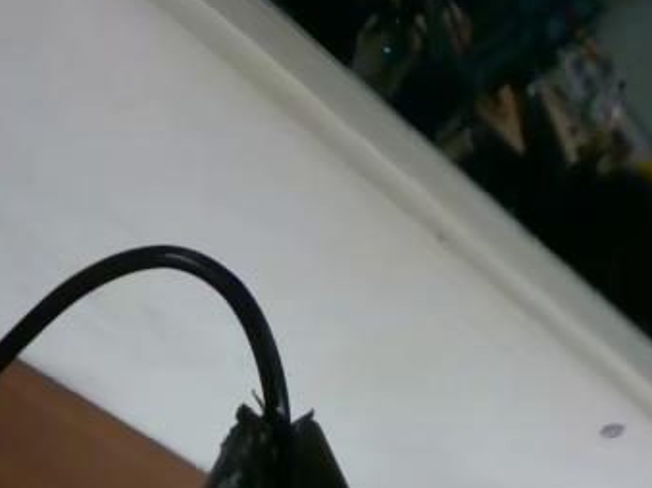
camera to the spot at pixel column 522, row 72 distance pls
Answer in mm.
1975 mm
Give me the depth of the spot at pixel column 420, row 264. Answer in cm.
45.0 cm
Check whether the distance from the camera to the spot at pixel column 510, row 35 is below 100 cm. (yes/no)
no
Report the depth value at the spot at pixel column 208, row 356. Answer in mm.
534 mm
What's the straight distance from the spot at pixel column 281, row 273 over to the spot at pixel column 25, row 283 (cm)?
21.9 cm
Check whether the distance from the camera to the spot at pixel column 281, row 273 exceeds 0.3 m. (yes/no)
yes
